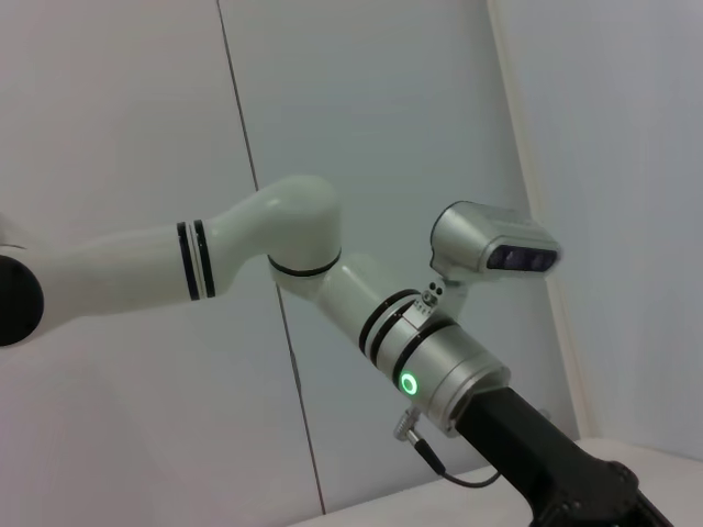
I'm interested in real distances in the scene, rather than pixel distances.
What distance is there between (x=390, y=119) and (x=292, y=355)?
0.315 metres

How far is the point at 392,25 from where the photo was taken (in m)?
0.830

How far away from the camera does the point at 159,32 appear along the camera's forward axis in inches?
29.66

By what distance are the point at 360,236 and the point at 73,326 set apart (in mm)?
342

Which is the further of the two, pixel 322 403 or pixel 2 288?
pixel 322 403

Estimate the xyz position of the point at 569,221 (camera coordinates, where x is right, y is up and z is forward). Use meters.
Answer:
(0.257, 0.054, 0.816)

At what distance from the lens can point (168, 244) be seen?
458 millimetres

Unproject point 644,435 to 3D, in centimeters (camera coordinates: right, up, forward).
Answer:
(33.7, -20.1, 79.4)

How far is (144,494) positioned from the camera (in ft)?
2.470

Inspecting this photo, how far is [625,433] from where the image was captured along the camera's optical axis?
0.819m

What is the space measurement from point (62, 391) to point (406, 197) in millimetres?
456

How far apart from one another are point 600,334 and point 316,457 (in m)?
0.376

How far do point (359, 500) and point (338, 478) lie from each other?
0.131 ft

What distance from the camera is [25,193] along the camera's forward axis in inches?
28.23

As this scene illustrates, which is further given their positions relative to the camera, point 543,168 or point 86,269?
point 543,168

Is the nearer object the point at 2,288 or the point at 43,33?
the point at 2,288

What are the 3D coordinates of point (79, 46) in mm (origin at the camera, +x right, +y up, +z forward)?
(-304, 238, 732)

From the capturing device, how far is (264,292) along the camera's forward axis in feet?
2.584

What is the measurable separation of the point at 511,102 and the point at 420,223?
7.94 inches

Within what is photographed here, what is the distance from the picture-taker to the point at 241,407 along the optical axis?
30.82 inches

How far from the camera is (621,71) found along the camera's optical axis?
2.314 ft
